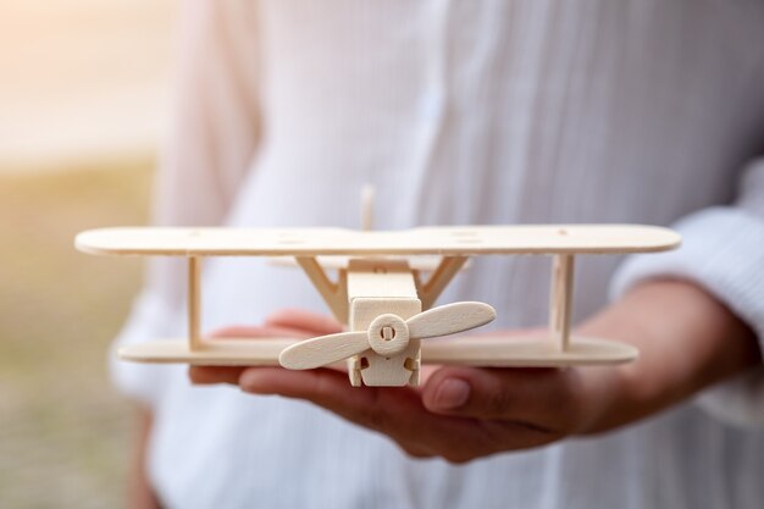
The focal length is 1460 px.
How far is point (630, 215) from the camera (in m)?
0.679
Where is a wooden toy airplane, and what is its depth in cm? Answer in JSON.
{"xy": [383, 293], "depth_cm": 50.0}
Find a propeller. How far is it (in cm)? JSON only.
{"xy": [386, 336], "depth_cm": 48.7}
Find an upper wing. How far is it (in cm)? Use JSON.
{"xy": [372, 239], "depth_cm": 51.9}
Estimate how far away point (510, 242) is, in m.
0.511
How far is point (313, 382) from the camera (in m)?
0.544
